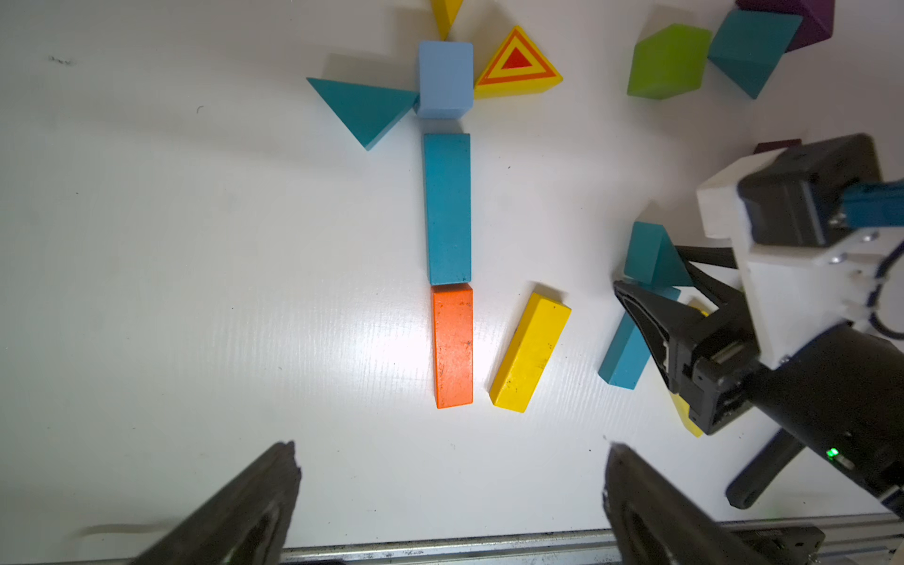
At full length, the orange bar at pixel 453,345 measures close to 9.1 cm.
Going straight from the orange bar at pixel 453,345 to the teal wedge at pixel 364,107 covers 15.3 cm.
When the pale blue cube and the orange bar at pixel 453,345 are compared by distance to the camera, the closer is the pale blue cube.
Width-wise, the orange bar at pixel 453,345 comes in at 3.0 cm.
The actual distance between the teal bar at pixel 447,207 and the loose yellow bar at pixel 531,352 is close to 12.4 cm.
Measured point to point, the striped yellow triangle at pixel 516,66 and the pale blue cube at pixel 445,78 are 4.1 cm apart.
